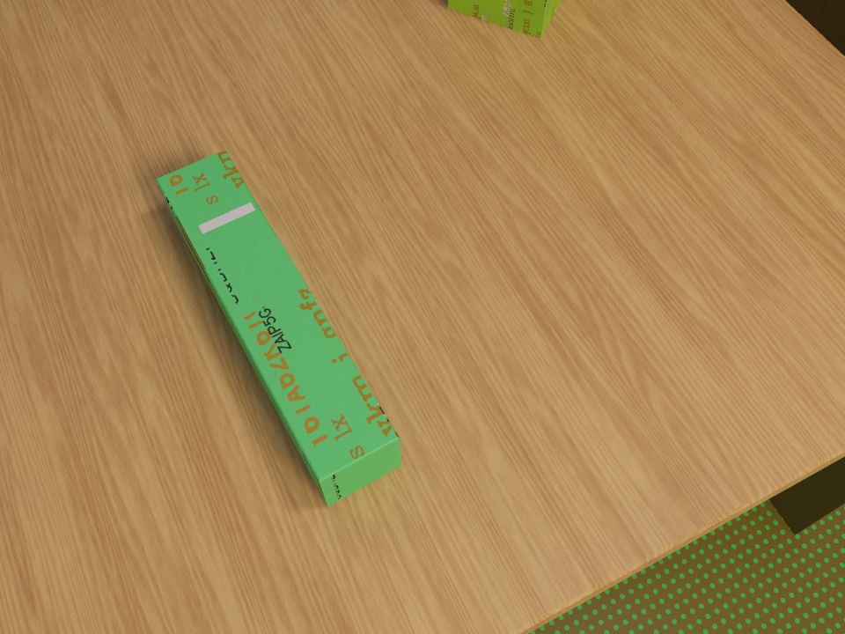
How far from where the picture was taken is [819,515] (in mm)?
925

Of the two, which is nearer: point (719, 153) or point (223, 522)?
point (223, 522)

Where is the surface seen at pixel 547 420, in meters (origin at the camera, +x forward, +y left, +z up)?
(0.415, -0.064, -0.053)

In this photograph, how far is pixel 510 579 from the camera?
377mm

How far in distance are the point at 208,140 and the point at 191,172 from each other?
0.07 metres

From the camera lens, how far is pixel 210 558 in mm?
382

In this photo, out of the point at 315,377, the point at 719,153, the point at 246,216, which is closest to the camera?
the point at 315,377

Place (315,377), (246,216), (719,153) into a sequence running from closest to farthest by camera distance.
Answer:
(315,377)
(246,216)
(719,153)

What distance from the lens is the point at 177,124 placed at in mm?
513

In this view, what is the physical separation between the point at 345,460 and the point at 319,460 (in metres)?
0.01

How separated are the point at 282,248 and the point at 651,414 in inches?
8.19

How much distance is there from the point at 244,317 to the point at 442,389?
10.8 centimetres

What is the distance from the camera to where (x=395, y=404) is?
420 mm

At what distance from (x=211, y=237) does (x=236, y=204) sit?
2.3 cm

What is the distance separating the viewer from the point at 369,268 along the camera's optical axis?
0.46 m

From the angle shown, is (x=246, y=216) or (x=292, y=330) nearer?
(x=292, y=330)

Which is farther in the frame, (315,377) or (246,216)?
(246,216)

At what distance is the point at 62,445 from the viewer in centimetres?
40.9

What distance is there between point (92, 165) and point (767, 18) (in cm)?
45.6

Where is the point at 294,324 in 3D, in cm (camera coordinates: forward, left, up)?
(39.7, 6.3, -0.4)

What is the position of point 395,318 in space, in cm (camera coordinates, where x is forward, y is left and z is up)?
(44.4, 1.5, -0.1)

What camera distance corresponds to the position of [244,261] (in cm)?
41.5

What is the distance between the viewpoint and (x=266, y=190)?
48.7cm
